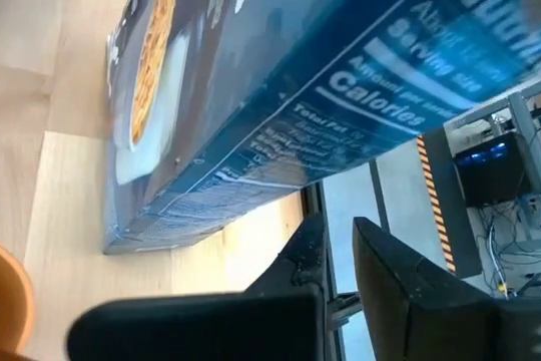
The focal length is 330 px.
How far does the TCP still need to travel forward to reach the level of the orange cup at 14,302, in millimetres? Around 13 millimetres forward.
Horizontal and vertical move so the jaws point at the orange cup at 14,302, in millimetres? Move 134 millimetres to the left and 40 millimetres down.
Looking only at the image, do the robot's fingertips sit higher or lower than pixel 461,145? In the image, the robot's fingertips appear lower than pixel 461,145.
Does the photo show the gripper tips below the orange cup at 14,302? No.
